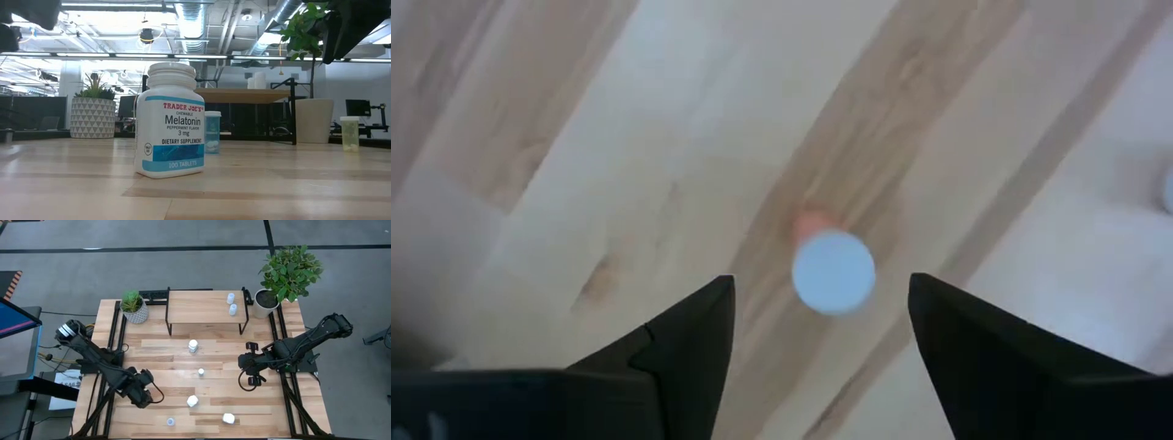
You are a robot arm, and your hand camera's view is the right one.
Where is the small pale-blue medicine bottle at [834, 271] left-right relative to the gripper fingers, and how far in centimetres? Reply in plain English.
Answer: That's 0.5 centimeters to the right.
how far in front of the tool tip is the small pale-blue medicine bottle at [834, 271], along the approach
(in centimetres) Reply in plain English.
Answer: Approx. 1.7 centimeters.
